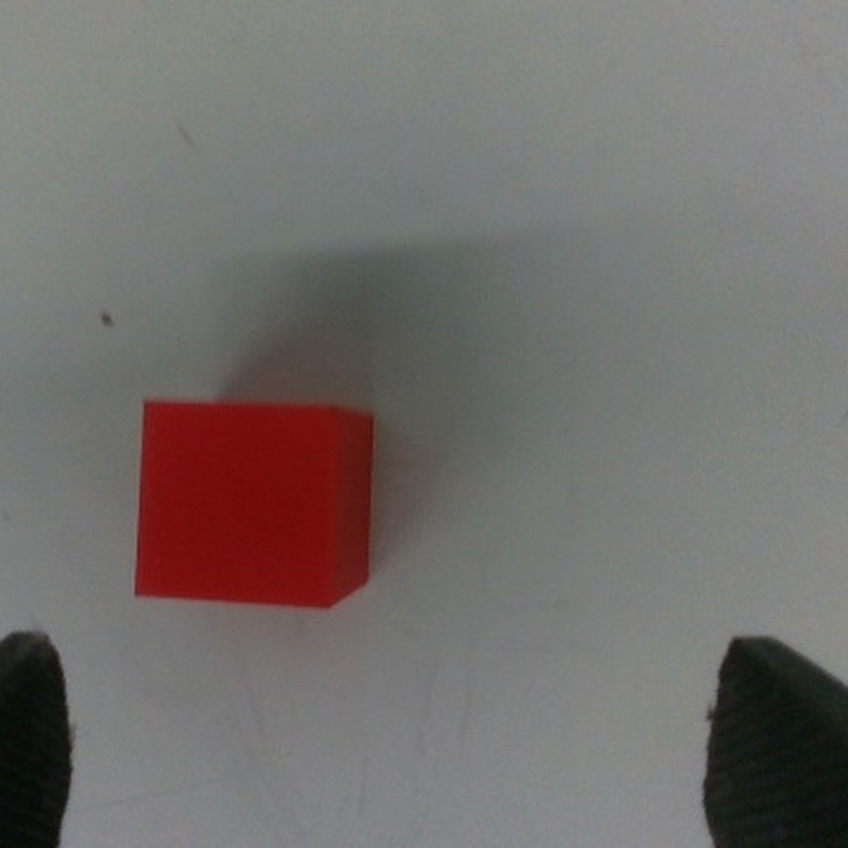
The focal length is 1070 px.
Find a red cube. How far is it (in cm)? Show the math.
Location: (253, 468)
Edges: (250, 601), (260, 405)
Span in pixels = √((260 - 250)² + (601 - 405)²) = 196 px
Actual span ≈ 4.4 cm
Depth = focal length × actual span / span in pixels = 1070 × 4.4 / 196 = 24.0 cm
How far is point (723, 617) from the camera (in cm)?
28.1
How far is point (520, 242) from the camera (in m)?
0.299
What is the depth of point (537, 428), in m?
0.290
